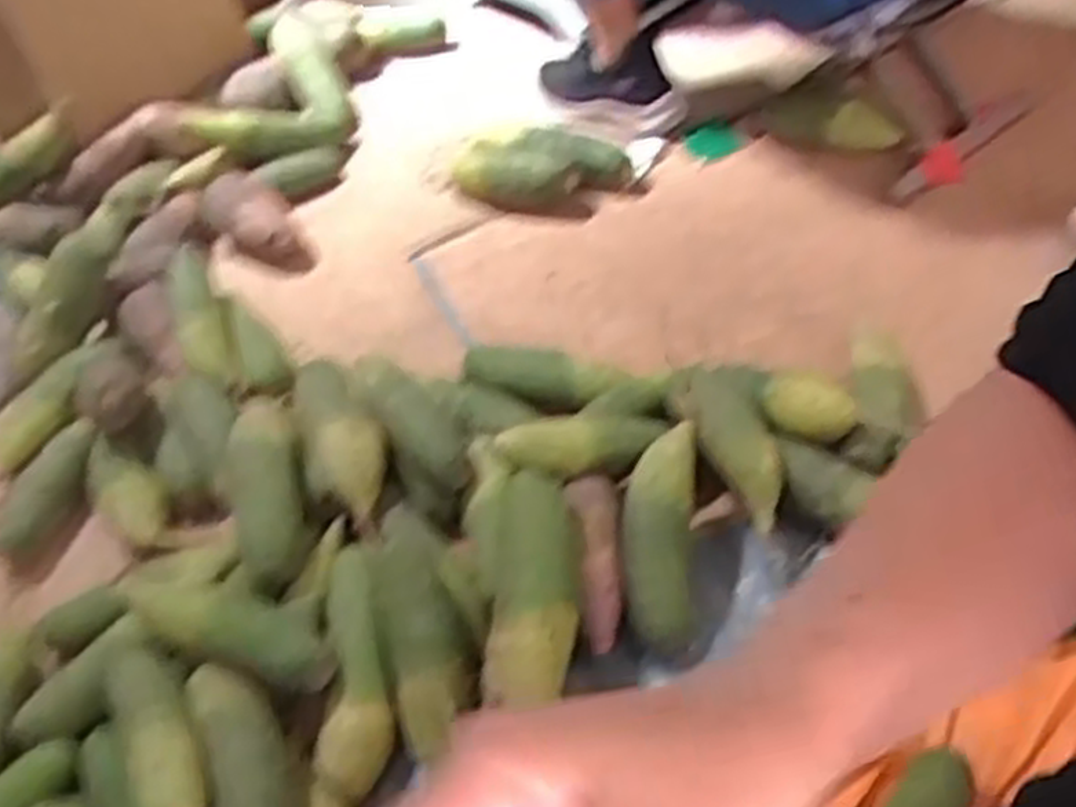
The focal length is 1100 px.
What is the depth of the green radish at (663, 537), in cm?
89.6
